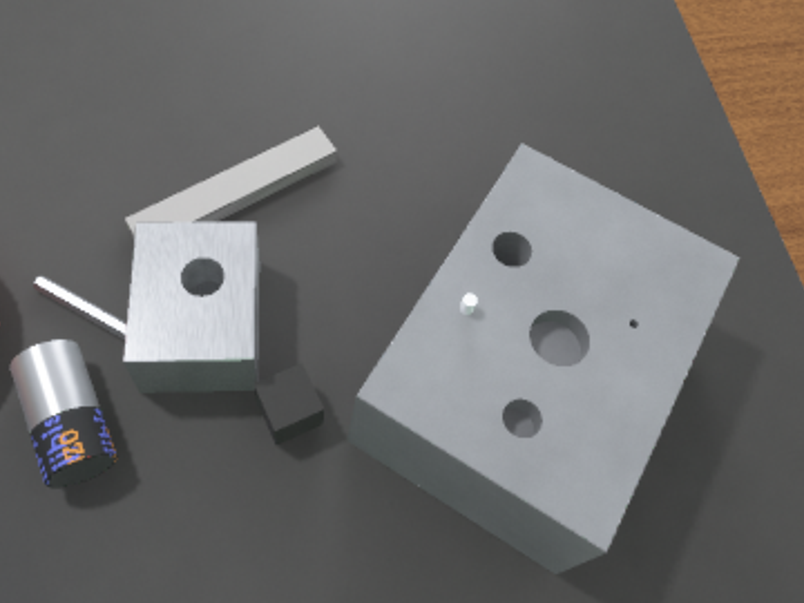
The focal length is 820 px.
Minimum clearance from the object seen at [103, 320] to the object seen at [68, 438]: 1.9 centimeters
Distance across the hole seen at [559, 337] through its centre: 2.7 centimeters
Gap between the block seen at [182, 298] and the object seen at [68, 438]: 1.9 centimeters
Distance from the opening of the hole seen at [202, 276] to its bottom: 2.7 centimeters
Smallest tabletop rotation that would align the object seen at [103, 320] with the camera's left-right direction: 27 degrees
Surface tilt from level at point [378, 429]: 90 degrees
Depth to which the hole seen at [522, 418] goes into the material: 1.4 centimeters
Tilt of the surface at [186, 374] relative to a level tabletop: 90 degrees
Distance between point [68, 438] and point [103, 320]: 7.3 centimeters
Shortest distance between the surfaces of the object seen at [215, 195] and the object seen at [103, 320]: 3.8 centimeters
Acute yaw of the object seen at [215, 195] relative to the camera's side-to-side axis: 34 degrees
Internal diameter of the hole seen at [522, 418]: 1.7 centimeters
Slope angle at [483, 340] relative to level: 0 degrees
